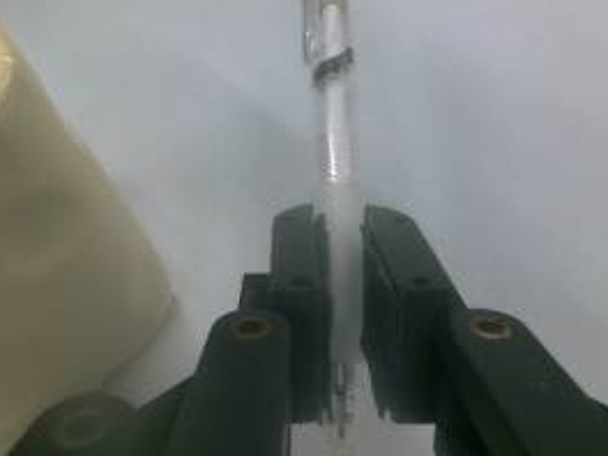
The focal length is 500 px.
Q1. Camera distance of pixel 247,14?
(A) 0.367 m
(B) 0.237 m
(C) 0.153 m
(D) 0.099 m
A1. B

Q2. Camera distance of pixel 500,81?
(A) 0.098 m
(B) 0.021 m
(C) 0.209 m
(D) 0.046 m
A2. C

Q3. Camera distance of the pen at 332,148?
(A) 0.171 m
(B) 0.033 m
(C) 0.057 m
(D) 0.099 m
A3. D

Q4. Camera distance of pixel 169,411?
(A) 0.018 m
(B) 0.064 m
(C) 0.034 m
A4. B

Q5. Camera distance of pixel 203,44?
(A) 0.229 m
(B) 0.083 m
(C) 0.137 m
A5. A

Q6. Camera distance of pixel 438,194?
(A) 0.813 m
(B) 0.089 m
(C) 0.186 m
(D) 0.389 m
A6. C

